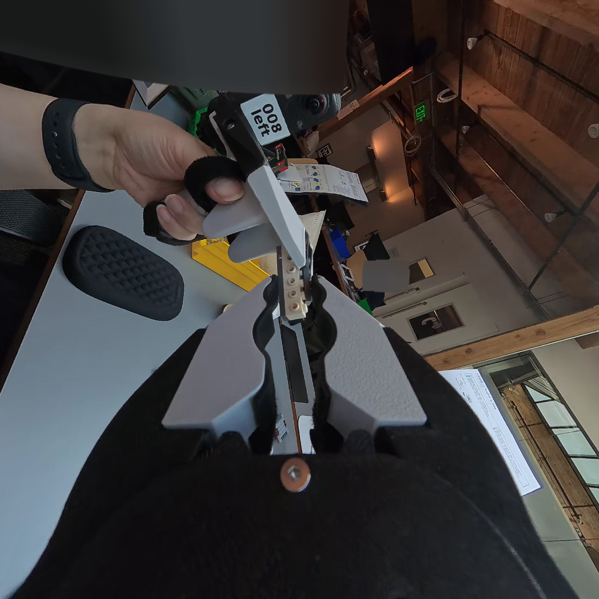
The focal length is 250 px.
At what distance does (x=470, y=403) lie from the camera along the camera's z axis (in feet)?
2.122

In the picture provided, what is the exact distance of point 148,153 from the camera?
178 mm

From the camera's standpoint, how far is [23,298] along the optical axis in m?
0.345

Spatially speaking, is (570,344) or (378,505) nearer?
(378,505)

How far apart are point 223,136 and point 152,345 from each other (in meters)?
0.366

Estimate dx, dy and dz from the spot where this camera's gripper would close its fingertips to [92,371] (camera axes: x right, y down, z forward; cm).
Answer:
(-26.7, 10.7, 17.3)

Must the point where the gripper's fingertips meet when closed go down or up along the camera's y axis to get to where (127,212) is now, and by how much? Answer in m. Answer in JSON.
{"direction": "up", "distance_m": 0.149}

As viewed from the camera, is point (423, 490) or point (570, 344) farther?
point (570, 344)

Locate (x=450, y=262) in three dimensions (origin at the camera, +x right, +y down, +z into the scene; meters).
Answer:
(2.913, -0.709, 4.863)

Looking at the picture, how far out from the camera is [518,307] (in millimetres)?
4060

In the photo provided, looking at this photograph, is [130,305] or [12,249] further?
[12,249]

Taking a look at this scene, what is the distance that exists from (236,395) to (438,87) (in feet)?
21.585

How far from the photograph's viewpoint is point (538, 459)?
334.9cm

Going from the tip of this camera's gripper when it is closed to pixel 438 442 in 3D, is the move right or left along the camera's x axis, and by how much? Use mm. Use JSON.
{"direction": "right", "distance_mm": 34}

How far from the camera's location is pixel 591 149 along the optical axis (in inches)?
103.41

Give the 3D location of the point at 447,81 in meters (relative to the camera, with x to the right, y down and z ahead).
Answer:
(2.380, -3.504, 4.041)

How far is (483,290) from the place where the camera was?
4.394m

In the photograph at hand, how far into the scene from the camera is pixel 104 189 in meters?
0.214

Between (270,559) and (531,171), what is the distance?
515.3cm

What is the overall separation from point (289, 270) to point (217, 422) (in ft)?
0.318

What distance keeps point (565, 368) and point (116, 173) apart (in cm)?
467.1

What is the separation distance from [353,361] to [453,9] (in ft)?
19.587

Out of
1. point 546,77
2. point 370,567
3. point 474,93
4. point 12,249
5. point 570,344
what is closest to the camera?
point 370,567

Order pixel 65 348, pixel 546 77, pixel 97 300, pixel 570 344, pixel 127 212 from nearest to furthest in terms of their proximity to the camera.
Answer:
pixel 65 348 → pixel 97 300 → pixel 127 212 → pixel 546 77 → pixel 570 344

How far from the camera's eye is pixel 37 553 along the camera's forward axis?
23.1cm

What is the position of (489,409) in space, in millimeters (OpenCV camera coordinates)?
(500, 290, 662)

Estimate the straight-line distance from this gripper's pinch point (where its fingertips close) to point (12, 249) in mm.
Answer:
1197
